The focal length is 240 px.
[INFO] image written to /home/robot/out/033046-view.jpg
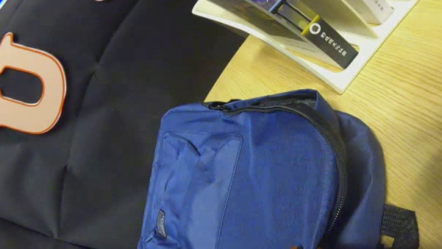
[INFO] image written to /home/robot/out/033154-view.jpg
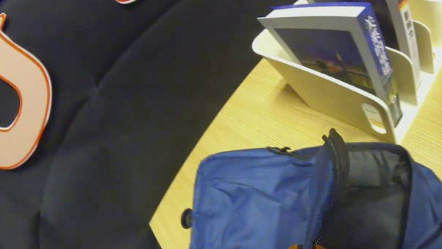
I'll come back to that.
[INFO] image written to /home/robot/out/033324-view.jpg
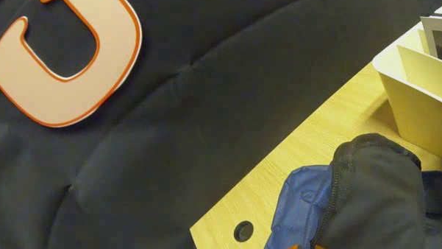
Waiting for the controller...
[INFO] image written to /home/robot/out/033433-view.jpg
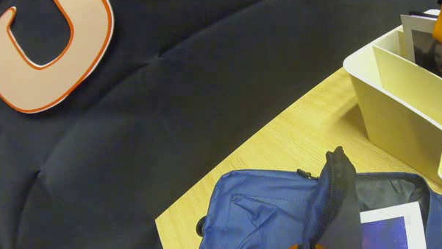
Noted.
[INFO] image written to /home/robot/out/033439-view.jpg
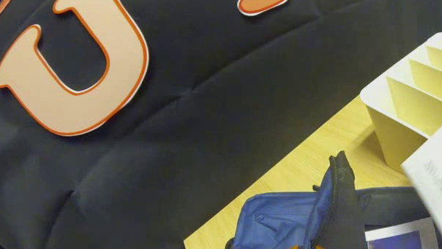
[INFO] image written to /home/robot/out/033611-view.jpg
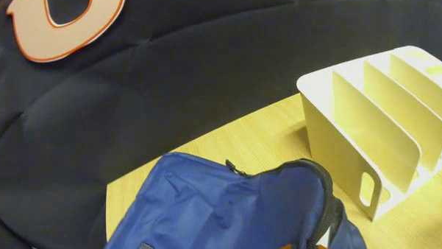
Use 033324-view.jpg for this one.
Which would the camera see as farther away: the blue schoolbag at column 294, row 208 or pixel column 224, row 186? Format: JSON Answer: {"estimate": "pixel column 224, row 186"}
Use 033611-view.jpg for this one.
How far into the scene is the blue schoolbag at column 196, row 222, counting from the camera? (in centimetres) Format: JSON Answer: {"estimate_cm": 34.0}
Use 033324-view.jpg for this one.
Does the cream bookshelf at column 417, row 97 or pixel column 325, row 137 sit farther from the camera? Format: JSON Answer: {"estimate": "pixel column 325, row 137"}
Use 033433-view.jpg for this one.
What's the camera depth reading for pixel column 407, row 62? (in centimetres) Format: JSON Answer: {"estimate_cm": 26.9}
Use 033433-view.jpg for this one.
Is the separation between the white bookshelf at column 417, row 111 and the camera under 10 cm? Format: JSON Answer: {"estimate": false}
